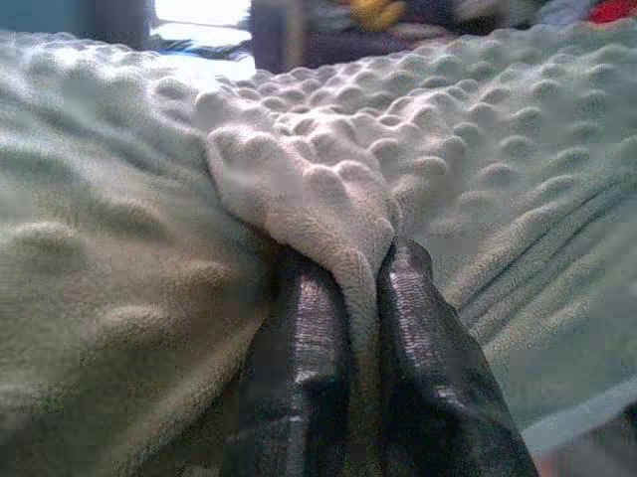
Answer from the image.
Operator: What's the depth of the spot at x=575, y=272 in this frame?
Robot: ~10.5 cm
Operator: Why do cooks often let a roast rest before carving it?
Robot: Resting helps the meat hold on to its juices when it is cut.
Operator: What's the distance between the spot at x=509, y=287 and the spot at pixel x=319, y=189?
Robot: ~5.6 cm
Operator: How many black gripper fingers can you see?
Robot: Two
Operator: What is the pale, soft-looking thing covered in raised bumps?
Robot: A piece of bumpy fabric, like a blanket
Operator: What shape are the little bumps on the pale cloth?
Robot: They are rounded, like small domes.
